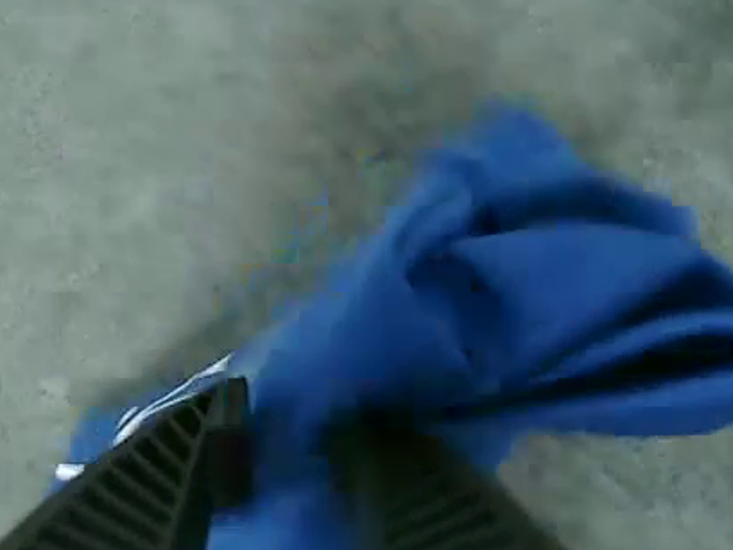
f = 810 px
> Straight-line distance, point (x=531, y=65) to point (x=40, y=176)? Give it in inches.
Around 8.3 in.
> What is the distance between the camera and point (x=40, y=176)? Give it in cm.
Around 33.7 cm.
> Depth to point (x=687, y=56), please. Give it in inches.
Around 13.3 in.
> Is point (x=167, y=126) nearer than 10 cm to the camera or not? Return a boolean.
False
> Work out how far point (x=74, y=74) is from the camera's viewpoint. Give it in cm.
Around 34.9 cm.
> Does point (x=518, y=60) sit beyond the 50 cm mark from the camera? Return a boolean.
False
